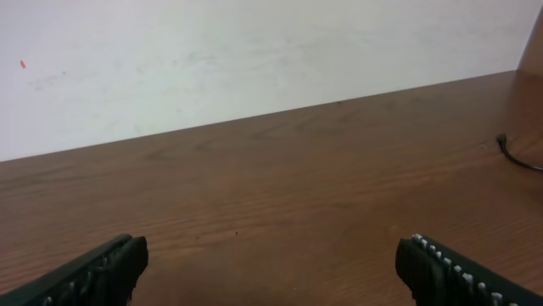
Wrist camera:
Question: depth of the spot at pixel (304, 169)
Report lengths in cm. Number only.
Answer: 44.3

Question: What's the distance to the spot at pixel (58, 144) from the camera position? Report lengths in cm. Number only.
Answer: 53.0

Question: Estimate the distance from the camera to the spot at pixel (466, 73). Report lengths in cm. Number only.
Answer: 79.0

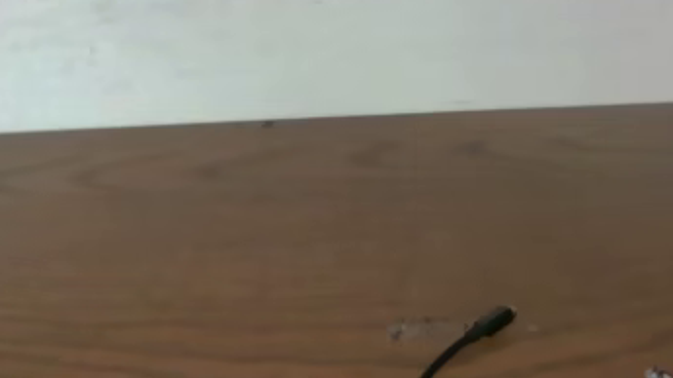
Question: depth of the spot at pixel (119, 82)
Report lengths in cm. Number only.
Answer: 59.4

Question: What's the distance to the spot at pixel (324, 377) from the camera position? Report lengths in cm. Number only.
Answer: 32.2

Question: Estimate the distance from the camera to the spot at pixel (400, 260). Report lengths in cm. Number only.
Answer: 40.7

